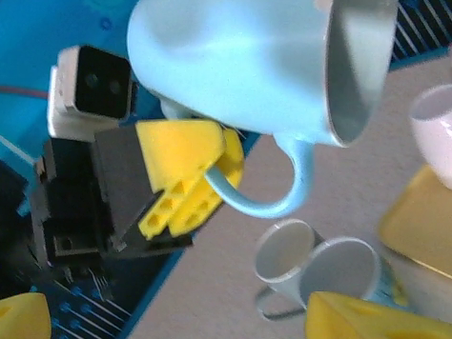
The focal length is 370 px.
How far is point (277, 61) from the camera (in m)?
0.13
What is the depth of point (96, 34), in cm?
78.3
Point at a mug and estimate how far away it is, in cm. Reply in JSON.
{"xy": [236, 46], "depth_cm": 13.6}
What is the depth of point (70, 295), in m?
0.76
